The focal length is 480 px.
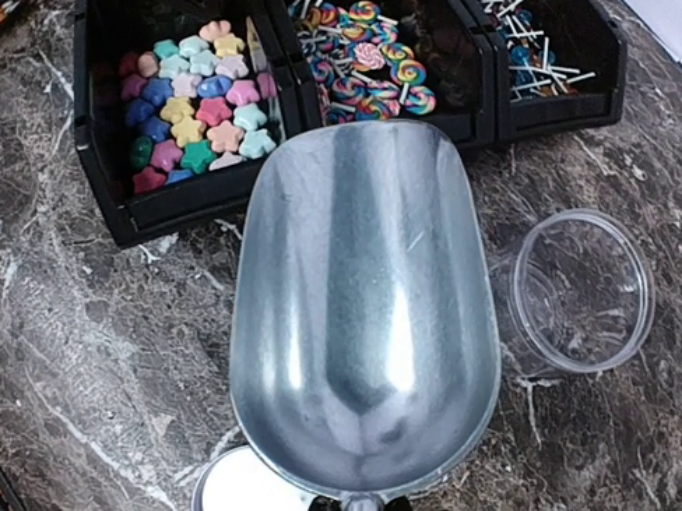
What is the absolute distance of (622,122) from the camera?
0.36 meters

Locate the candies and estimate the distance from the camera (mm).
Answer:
(196, 105), 312 mm

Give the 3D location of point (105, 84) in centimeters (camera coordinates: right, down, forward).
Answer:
(-15.2, -11.1, 27.0)

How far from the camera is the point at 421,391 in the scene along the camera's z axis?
10.2 centimetres

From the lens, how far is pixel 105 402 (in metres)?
0.27

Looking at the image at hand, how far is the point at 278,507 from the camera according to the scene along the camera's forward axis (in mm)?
263

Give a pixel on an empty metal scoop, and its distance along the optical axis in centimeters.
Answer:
[364, 300], 11.3 centimeters

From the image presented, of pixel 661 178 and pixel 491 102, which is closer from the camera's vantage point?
pixel 491 102

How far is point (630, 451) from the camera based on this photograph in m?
0.29

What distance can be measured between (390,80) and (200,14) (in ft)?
0.48

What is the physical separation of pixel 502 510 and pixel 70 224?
1.158 ft

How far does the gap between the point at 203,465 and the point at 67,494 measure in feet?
0.33

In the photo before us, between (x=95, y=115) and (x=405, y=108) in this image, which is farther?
(x=405, y=108)

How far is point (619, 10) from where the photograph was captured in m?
0.40

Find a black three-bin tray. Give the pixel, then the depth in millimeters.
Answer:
(192, 203), 259 millimeters

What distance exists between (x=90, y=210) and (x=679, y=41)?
592mm

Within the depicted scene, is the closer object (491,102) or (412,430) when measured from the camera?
(412,430)

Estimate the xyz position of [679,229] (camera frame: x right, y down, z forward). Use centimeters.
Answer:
(29.1, -2.5, 34.1)

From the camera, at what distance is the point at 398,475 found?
0.285ft

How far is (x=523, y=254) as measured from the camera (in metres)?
0.23
